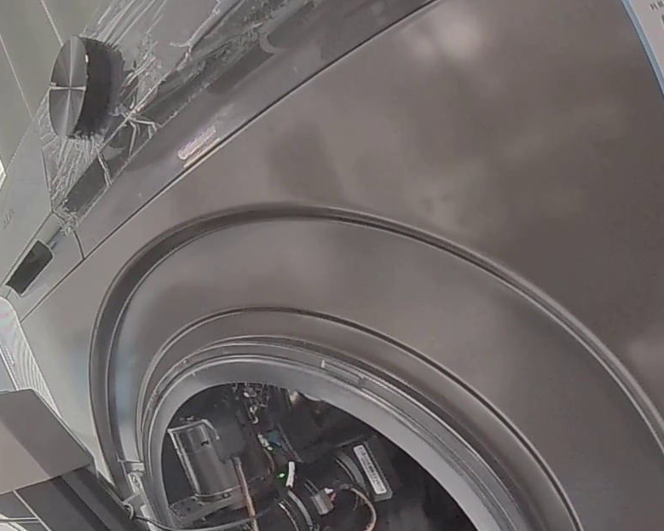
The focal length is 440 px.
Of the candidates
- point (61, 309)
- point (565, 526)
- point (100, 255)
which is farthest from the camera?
point (61, 309)

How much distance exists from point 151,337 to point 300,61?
192mm

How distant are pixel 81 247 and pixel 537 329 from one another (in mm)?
271

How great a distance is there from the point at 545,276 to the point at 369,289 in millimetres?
66

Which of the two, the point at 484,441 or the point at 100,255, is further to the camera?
the point at 100,255

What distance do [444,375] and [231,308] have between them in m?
0.11

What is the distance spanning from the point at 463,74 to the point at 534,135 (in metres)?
0.03

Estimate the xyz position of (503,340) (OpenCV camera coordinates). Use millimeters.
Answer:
(61, 24, 156)

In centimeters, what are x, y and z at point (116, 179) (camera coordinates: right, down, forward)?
(-11.6, -5.3, 23.3)

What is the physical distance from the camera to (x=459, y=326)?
0.539 feet

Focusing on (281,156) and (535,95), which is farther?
(281,156)

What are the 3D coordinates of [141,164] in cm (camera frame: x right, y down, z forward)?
(-9.5, -5.7, 22.0)

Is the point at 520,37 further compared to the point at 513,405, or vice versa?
the point at 513,405

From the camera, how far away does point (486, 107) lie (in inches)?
5.56

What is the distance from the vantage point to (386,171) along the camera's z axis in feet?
0.53

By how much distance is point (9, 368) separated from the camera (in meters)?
1.97

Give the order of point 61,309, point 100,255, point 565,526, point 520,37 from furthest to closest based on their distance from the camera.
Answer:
point 61,309 > point 100,255 > point 565,526 > point 520,37

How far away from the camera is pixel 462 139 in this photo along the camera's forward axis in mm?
147

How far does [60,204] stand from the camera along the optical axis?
26.3 centimetres

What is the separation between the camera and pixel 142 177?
0.733 feet

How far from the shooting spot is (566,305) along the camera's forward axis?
14.1cm

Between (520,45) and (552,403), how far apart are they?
0.373 feet

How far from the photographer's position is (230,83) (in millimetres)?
181
